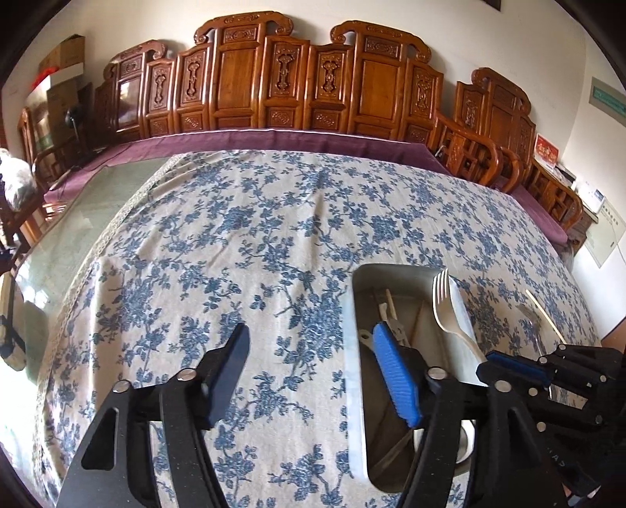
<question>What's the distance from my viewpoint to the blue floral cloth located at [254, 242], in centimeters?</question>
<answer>approx. 32.0 centimeters</answer>
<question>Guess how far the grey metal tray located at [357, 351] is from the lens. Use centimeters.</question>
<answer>approx. 17.2 centimeters</answer>
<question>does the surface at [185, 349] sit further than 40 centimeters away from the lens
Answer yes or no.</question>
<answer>no</answer>
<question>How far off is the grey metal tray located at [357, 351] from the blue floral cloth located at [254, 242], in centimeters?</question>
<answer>approx. 20.9 centimeters</answer>
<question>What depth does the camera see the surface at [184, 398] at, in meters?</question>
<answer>approx. 0.063 meters</answer>
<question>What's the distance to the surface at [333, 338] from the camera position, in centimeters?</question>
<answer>approx. 23.7 centimeters</answer>
